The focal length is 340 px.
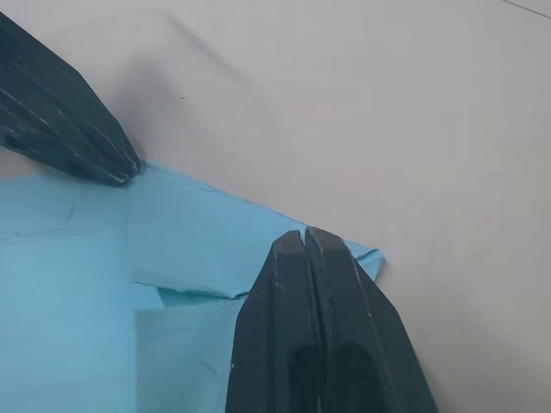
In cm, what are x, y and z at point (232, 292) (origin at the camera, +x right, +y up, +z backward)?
(-1.2, -2.4, -9.0)

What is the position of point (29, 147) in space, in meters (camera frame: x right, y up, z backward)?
(-0.081, 0.018, -0.109)

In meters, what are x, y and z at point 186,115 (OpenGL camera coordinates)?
(-0.038, 0.037, -0.143)

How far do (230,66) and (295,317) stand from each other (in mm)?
133

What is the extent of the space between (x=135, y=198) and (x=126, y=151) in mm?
19

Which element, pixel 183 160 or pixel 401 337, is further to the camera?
pixel 183 160

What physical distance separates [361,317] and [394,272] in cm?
4.4

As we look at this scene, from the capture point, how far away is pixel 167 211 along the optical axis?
0.371ft

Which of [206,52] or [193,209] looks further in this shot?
[206,52]

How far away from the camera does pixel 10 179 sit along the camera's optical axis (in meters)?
0.124

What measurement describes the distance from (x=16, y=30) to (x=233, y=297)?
10.9cm

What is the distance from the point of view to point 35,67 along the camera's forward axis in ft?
0.350

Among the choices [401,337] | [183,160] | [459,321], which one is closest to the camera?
[401,337]

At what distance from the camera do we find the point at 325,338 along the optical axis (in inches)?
2.32

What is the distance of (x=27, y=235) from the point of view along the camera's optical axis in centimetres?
11.2

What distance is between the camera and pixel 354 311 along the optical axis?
6.1 centimetres

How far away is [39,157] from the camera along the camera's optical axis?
0.369 ft

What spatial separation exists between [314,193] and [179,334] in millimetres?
63

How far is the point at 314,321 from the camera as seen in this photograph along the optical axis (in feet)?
0.200

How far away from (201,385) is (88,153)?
84 millimetres

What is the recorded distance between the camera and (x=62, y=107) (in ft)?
0.356

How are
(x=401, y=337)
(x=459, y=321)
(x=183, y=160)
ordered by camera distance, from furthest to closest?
1. (x=183, y=160)
2. (x=459, y=321)
3. (x=401, y=337)

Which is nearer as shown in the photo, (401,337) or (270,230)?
(401,337)
